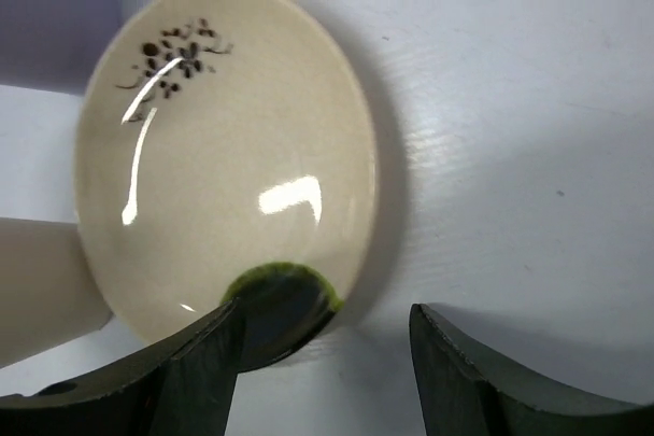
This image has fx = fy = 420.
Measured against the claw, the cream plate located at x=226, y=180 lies left.
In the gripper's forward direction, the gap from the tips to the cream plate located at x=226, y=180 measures 61 millimetres.
